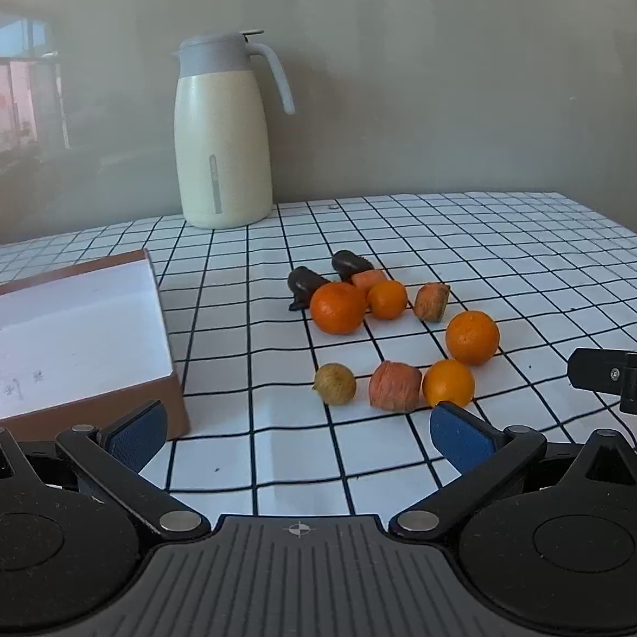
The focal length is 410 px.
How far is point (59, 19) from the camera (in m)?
0.452
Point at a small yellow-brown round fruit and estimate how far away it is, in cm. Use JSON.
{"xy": [334, 386], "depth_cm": 23.6}
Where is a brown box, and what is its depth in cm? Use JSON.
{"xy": [36, 356], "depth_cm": 29.4}
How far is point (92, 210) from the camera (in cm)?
61.5
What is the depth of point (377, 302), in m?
0.322
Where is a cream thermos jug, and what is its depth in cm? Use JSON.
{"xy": [220, 128], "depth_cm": 47.9}
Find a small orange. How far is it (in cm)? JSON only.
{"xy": [473, 334], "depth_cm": 25.8}
